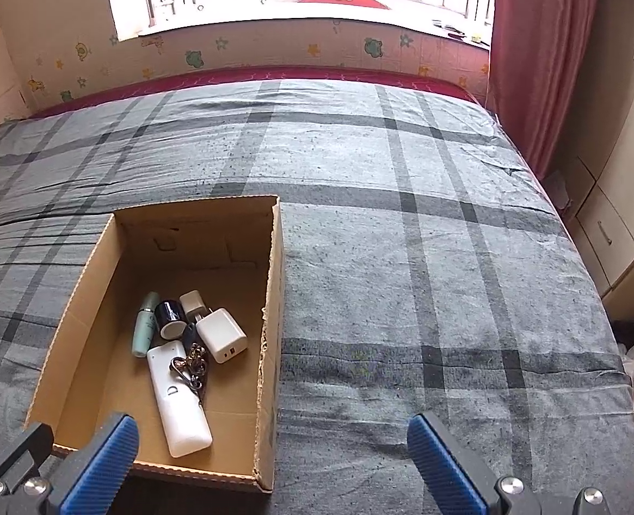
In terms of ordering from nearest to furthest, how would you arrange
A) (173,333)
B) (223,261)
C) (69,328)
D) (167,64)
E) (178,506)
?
(178,506)
(69,328)
(173,333)
(223,261)
(167,64)

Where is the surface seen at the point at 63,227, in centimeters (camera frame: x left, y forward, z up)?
(48.9, 52.1, 8.4)

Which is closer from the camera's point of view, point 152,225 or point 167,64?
point 152,225

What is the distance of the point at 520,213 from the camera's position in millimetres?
571

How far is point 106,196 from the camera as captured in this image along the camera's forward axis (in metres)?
0.583

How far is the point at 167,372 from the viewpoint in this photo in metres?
0.323

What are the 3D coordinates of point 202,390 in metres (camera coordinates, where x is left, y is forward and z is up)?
(0.121, 0.322, -0.140)

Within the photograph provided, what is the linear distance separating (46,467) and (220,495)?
0.216 m

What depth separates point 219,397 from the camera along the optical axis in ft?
1.066

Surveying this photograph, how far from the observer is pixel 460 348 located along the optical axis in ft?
1.232

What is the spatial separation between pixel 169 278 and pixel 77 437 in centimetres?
24.9

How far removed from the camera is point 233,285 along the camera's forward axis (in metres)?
0.430

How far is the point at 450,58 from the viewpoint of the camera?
44.10 inches

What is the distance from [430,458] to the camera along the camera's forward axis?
0.308 feet

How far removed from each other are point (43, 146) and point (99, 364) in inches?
35.70

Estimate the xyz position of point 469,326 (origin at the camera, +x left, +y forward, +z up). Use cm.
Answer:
(-20.0, 39.9, -8.1)

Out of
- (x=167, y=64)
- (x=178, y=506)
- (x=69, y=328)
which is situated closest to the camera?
(x=178, y=506)

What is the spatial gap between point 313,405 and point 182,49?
4.634ft

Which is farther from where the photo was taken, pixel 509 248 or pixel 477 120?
pixel 477 120

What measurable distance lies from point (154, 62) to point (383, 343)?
4.727 ft

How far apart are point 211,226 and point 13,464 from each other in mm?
353

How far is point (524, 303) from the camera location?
429mm

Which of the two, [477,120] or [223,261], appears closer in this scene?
[223,261]
